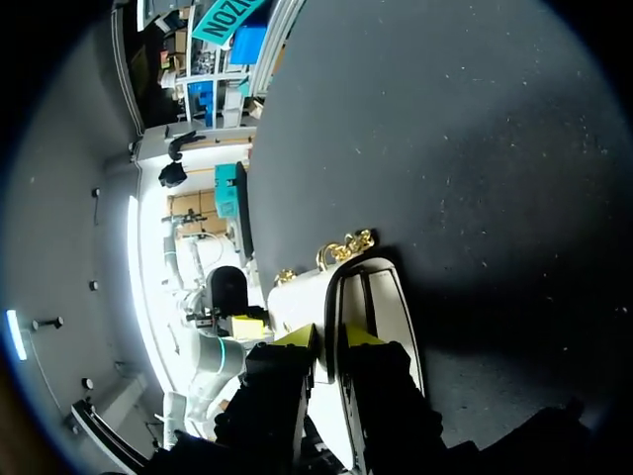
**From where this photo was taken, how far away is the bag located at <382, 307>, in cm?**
11.3

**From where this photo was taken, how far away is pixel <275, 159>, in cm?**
32.9

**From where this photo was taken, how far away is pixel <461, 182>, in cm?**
7.2

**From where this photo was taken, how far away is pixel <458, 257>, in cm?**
8.0

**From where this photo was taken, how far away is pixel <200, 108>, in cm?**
250.9

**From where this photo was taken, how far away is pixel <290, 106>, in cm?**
24.0

